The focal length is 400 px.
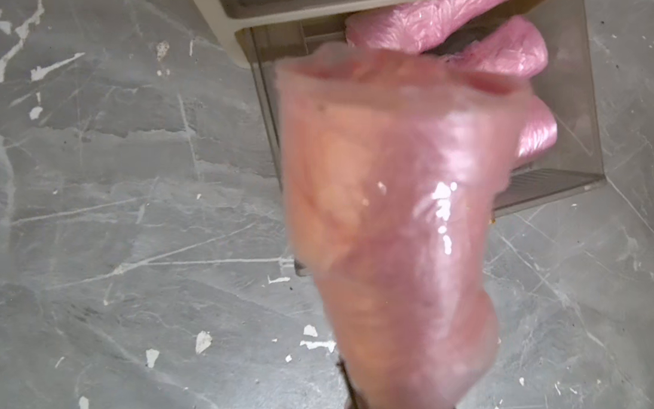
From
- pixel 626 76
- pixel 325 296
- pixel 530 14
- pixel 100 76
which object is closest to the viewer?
pixel 325 296

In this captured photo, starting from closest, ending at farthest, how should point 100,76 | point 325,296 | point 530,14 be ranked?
point 325,296, point 530,14, point 100,76

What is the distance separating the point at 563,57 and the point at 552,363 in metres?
0.215

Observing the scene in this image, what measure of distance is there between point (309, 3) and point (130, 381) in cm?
23.1

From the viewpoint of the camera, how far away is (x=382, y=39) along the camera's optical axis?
21.4 cm

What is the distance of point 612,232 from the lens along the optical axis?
28.6 cm

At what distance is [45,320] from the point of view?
264mm

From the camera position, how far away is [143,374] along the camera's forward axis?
0.884ft

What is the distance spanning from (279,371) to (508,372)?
168 mm

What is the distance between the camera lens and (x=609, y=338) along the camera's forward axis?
293 mm

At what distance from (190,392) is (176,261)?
0.256ft

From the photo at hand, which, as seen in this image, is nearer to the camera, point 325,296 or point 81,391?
point 325,296

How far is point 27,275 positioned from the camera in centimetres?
26.2

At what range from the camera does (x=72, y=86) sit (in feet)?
0.840

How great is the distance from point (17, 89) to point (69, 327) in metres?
0.130

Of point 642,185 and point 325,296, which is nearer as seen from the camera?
point 325,296

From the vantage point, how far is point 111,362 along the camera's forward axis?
0.878 feet

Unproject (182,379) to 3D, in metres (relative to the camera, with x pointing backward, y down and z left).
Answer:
(-0.271, 0.101, 0.086)

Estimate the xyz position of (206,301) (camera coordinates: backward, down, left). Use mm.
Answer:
(-269, 56, 71)

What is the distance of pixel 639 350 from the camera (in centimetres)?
29.6

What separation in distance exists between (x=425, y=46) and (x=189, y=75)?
0.144 metres

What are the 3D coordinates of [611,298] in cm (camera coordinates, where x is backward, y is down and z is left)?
(-29.0, 7.1, -23.0)

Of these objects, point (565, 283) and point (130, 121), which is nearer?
point (130, 121)
